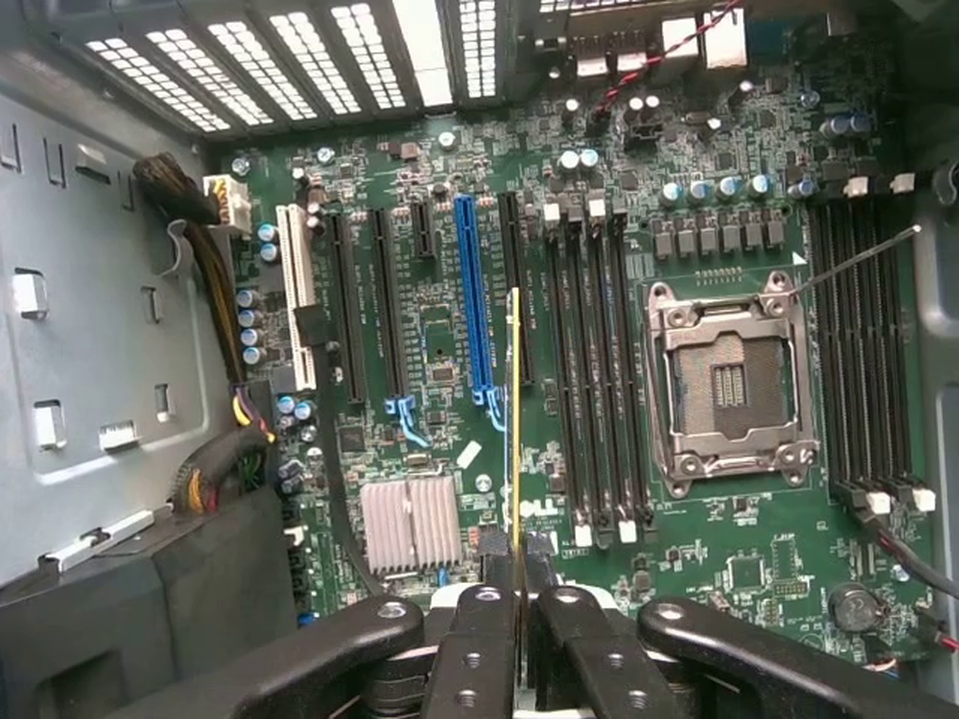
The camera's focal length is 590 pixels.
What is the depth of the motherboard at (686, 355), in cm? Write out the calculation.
True span ≈ 30.7 cm
Edge pixels: (273, 393), (914, 335)
Apparent span = √((914 - 273)² + (393 - 335)²) = 644 px
Depth = focal length · true span / apparent span = 590 · 30.7 / 644 = 28.1 cm
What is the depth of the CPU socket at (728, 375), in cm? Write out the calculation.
True span ≈ 8.3 cm
Edge pixels: (721, 298), (739, 474)
Apparent span = √((739 - 721)² + (474 - 298)²) = 177 px
Depth = focal length · true span / apparent span = 590 · 8.3 / 177 = 27.7 cm
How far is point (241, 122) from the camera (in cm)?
26.4
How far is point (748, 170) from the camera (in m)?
0.275
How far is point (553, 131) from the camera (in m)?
0.278
